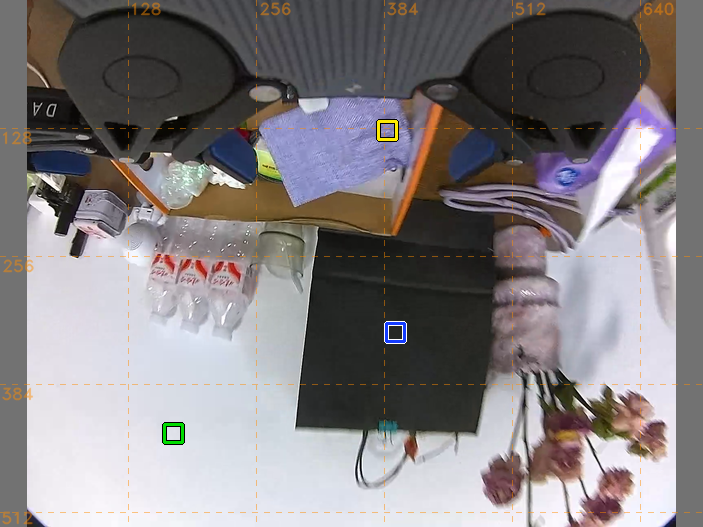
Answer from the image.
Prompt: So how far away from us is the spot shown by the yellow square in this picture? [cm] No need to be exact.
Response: 26 cm.

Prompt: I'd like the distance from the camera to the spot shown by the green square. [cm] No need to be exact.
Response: 39 cm.

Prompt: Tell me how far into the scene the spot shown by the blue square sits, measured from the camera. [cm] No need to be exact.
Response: 38 cm.

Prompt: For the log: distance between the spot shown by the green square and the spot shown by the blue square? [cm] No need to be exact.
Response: 42 cm.

